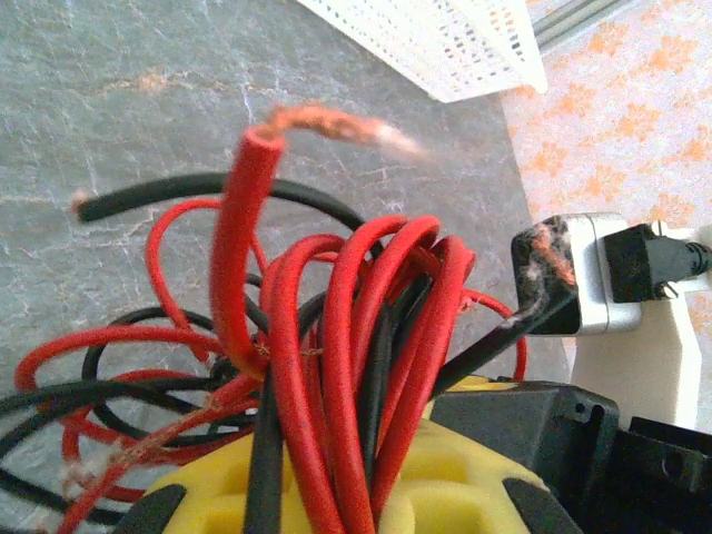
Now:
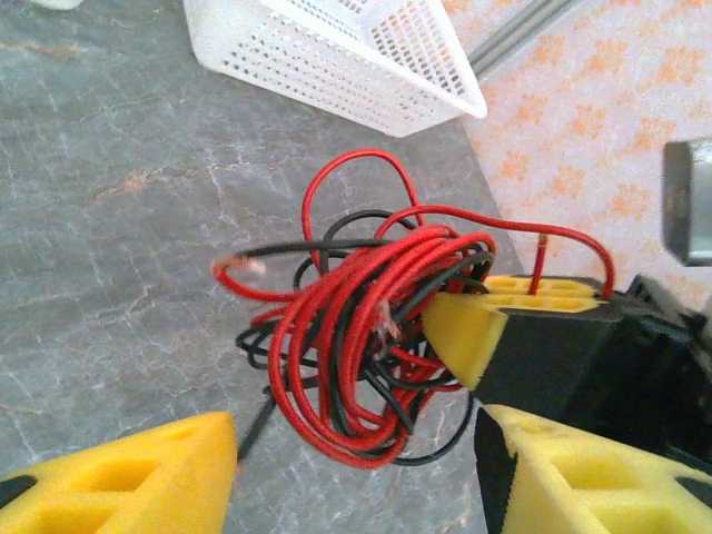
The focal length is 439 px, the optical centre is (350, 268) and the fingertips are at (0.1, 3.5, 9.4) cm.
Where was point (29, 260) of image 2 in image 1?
[7, 147]
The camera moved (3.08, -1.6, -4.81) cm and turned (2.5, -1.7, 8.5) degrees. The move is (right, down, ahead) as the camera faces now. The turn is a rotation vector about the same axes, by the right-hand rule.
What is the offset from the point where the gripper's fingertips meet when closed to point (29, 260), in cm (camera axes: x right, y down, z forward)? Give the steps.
In image 1: (7, 147)
Lens distortion: small
With the camera's turn undone = (7, 147) rotated by (-2.5, 1.7, -8.5) degrees = (18, 219)
Disparity in y = 219 − 260 = -41 px
Pixels from centre = 219 − 268 = -49 px
Depth = (focal length × move down − pixels from centre × move ahead) ÷ disparity = (439 × (-1.6) − (-49) × (-4.81)) ÷ (-41) = (-702.4 − 235.69) ÷ (-41) = -938.09 ÷ (-41) = 22.9 cm
Right of the camera ≈ -17.0 cm
Down from the camera ≈ -0.4 cm
Offset = (right, down, depth) − fingertips = (-17.0, -0.4, 22.9) − (0.1, 3.5, 9.4) = (-17.1, -3.9, 13.5) cm
If I closed now, would that point be between the fingertips? no
